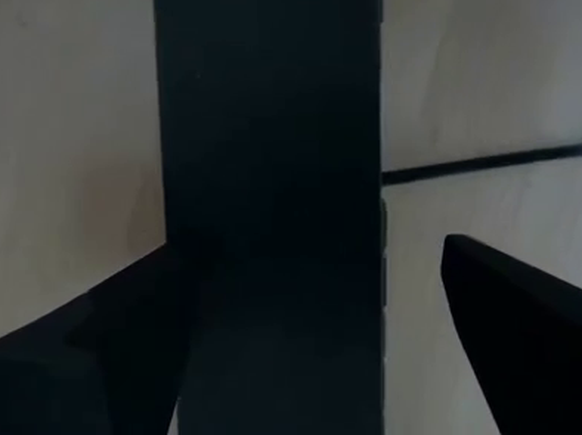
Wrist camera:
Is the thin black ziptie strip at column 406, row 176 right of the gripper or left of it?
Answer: Right.
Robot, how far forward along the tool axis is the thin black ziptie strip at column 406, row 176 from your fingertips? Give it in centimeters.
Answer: Estimated 6.0 centimeters.
